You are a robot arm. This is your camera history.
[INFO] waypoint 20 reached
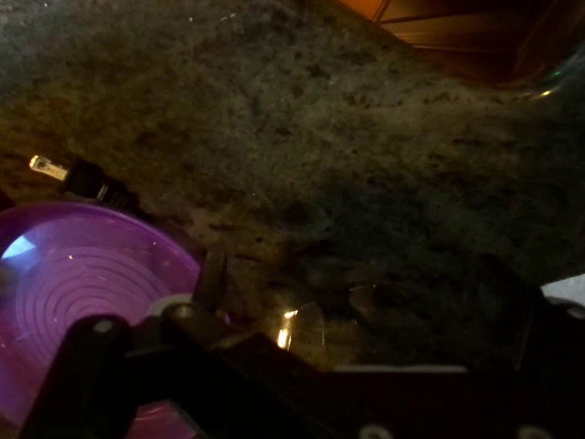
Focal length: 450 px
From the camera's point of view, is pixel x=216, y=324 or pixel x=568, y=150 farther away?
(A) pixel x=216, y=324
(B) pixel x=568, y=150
B
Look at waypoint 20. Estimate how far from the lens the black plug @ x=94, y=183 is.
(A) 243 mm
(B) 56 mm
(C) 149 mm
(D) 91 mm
A
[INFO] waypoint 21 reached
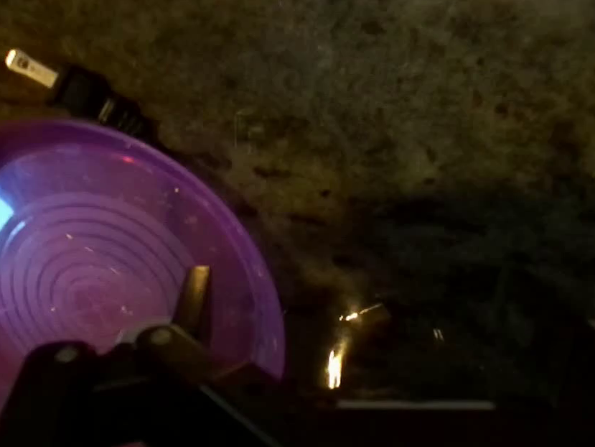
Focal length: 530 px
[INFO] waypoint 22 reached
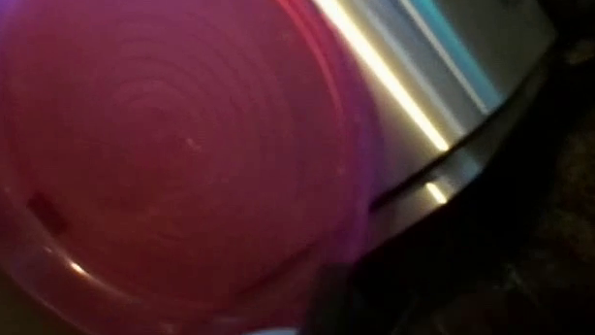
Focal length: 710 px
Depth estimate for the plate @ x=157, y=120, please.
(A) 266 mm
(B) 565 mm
A
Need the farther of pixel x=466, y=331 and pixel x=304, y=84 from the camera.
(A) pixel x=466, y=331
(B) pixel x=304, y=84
A
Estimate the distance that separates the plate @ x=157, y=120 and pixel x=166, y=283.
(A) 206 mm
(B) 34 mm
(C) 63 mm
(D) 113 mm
C
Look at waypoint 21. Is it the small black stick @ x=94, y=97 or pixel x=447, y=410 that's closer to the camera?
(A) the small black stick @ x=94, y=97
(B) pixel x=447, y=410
B
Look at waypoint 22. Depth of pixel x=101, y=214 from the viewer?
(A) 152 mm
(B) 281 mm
B
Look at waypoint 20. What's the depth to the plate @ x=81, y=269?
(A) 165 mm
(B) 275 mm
B
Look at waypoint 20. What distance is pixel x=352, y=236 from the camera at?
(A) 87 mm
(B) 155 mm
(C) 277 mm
C
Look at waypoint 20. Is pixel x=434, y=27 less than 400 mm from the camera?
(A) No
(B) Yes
B
